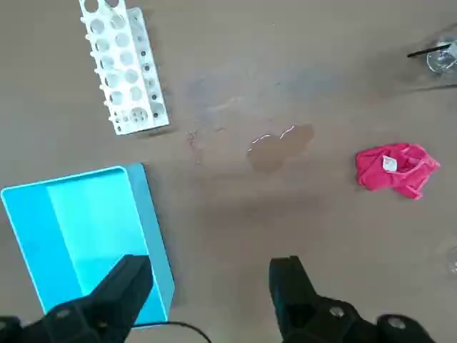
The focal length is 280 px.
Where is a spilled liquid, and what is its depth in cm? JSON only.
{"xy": [278, 146], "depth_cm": 55.7}
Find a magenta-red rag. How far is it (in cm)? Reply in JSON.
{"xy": [395, 168], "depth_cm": 51.1}
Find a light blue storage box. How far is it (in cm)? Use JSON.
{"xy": [153, 236], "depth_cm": 55.7}
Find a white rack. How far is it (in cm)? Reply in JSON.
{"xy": [121, 71], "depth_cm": 44.6}
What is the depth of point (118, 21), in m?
0.44
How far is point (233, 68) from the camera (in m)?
0.53
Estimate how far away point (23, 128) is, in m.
0.57
